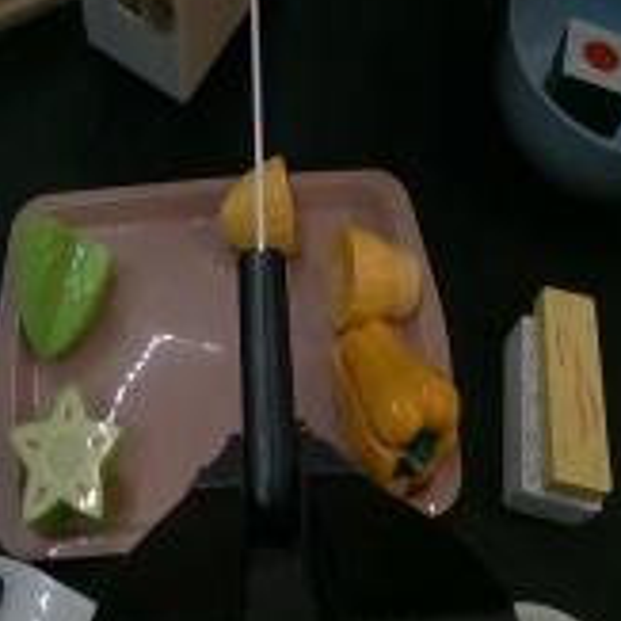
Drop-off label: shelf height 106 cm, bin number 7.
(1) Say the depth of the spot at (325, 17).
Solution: 37.7 centimeters
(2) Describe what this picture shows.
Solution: A gripper holds a knife with a black handle over a pink tray of toy corn, pepper and star fruit pieces, with toy sushi and a blue bowl nearby on a dark surface.
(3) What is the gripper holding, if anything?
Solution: It is holding a knife by its black handle.
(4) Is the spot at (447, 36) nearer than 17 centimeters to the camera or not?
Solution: no
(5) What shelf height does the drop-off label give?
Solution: 106 cm
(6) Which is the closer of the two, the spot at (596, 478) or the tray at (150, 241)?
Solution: the spot at (596, 478)
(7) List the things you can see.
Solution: Knife, pink tray, toy corn pieces, yellow pepper, green star fruit pieces, toy sushi, blue bowl
